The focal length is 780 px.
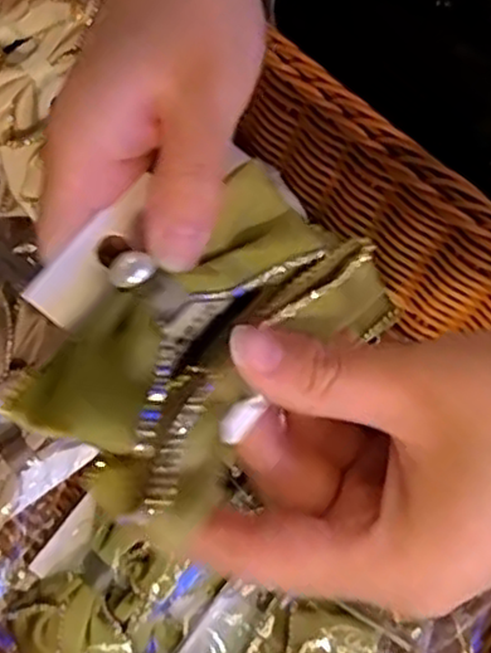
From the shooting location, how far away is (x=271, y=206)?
214mm

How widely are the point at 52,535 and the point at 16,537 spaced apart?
0.014 m

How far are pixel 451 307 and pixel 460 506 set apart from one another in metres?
0.159

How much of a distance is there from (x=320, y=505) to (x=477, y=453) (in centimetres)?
4.5

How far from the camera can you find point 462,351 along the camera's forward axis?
0.193m

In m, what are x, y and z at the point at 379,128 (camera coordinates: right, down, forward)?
(0.052, -0.077, 0.294)

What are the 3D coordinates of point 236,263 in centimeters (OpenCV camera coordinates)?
(-0.3, -1.7, 20.4)

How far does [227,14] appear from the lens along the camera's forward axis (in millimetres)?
205

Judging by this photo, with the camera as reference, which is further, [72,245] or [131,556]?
[131,556]

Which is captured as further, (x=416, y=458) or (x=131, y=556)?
(x=131, y=556)

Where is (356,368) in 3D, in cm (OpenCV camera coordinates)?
(2.7, 0.9, 19.2)

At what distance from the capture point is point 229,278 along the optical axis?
203 millimetres

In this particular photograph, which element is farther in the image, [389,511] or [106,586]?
[106,586]

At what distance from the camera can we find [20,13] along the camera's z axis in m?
0.319

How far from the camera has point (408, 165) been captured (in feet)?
0.960

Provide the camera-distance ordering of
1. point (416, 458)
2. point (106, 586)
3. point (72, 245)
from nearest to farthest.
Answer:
point (416, 458)
point (72, 245)
point (106, 586)

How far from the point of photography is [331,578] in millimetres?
188

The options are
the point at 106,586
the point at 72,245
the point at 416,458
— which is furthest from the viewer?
the point at 106,586

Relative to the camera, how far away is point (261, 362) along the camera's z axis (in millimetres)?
188

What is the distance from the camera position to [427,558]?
0.183 metres

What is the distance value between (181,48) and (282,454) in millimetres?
112

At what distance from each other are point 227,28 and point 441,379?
0.353 ft
